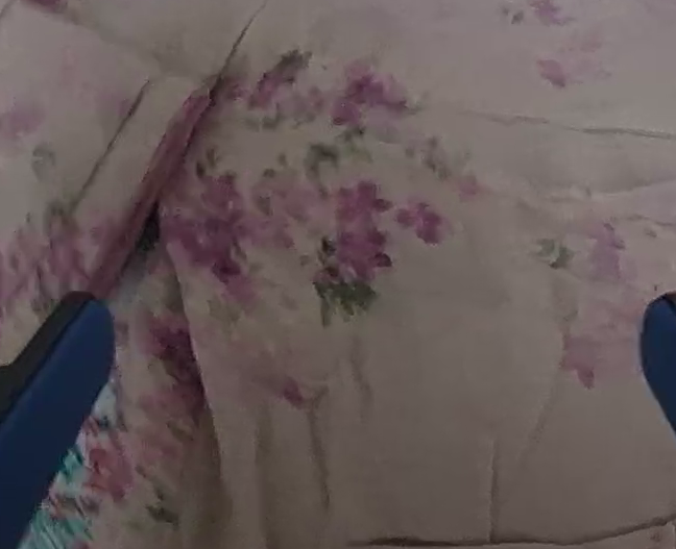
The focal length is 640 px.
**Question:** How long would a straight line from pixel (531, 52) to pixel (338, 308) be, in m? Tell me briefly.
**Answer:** Around 0.119 metres.

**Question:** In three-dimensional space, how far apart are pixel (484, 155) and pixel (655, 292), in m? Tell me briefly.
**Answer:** approx 0.070 metres

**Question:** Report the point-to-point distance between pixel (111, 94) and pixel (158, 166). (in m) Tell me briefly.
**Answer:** Estimated: 0.034 metres.

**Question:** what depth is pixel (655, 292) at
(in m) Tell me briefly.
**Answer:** Roughly 0.182 metres.

